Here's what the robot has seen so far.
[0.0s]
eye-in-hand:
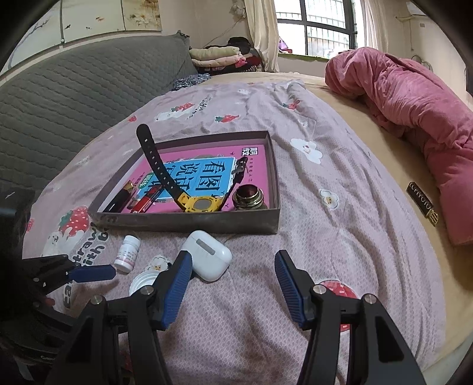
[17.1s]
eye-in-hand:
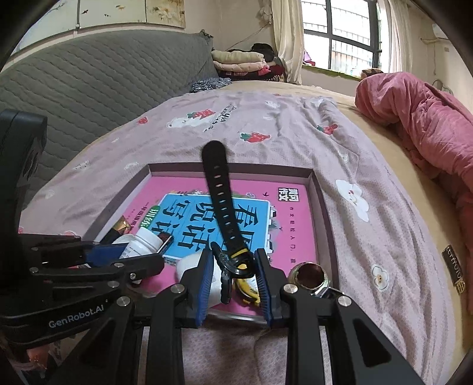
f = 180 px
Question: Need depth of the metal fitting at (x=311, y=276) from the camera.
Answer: 13 centimetres

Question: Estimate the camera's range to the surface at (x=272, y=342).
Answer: 13 centimetres

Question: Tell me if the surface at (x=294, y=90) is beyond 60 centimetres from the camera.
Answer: yes

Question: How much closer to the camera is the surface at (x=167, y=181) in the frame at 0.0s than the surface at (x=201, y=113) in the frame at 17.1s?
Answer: 37 centimetres

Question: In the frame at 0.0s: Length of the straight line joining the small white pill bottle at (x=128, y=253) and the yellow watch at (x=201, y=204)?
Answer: 12 centimetres

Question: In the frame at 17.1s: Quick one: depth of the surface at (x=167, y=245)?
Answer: 20 centimetres

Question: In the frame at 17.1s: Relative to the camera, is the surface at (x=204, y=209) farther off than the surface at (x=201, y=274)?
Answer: yes

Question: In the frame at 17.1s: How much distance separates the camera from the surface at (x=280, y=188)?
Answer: 28 centimetres

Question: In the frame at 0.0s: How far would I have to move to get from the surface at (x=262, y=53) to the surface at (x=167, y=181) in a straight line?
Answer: 257 centimetres

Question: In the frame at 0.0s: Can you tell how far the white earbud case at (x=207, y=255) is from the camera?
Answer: 19 centimetres

